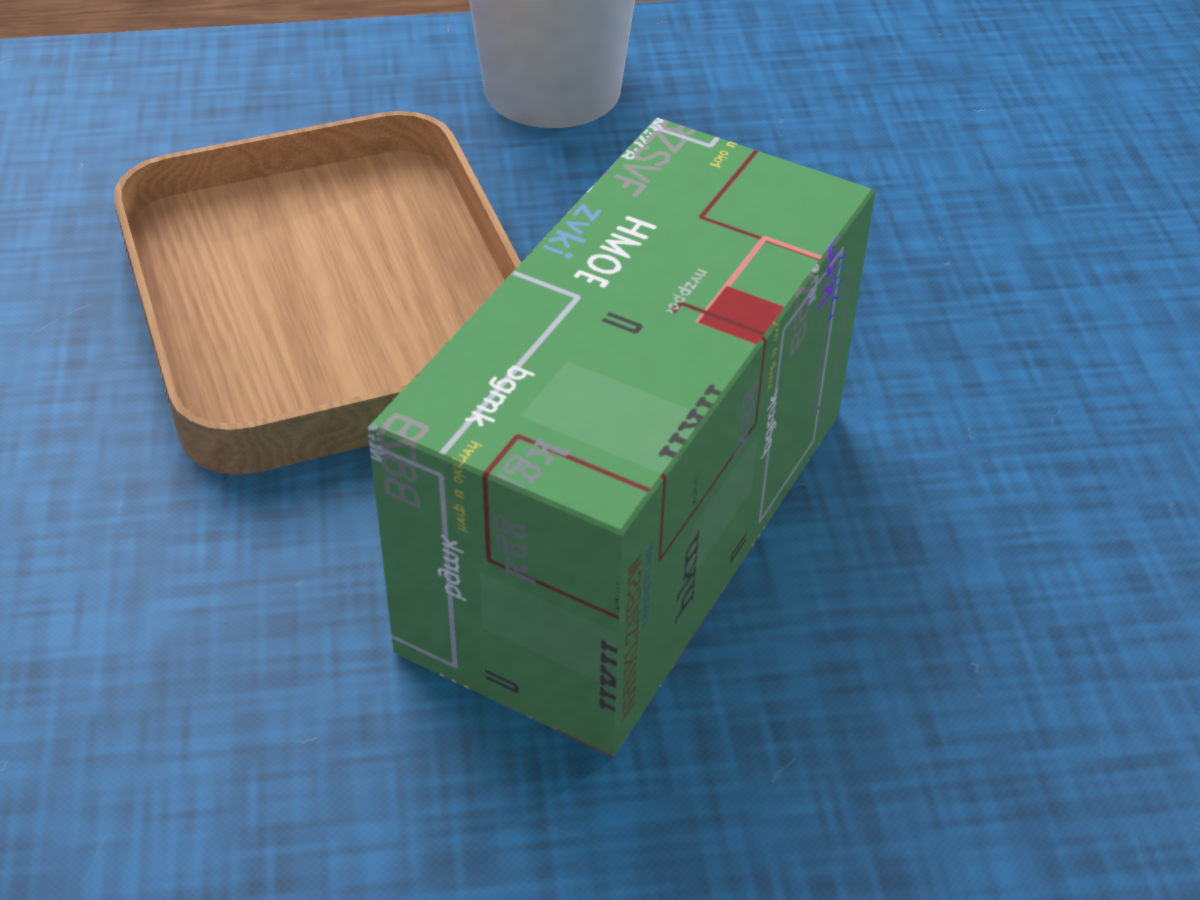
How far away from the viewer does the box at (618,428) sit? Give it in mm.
353 mm
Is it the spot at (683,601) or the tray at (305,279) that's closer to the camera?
the spot at (683,601)
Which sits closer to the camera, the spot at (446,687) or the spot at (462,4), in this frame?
the spot at (446,687)
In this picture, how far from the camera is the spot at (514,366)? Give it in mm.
365 mm
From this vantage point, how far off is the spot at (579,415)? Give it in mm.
355 mm
